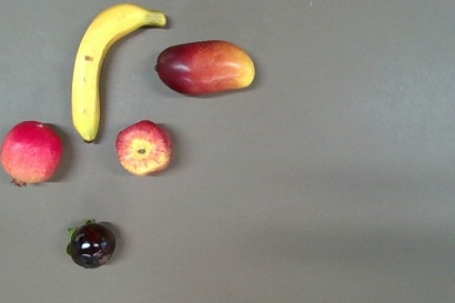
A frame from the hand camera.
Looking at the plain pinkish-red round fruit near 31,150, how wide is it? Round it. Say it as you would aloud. Seven centimetres
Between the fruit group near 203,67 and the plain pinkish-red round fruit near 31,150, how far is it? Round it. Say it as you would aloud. Twenty-three centimetres
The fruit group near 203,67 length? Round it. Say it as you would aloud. Twelve centimetres
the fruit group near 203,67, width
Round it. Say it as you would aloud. Six centimetres
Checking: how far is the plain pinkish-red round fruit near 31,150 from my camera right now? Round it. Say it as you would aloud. Fifty-three centimetres
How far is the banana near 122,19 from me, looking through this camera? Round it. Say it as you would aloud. Fifty-four centimetres
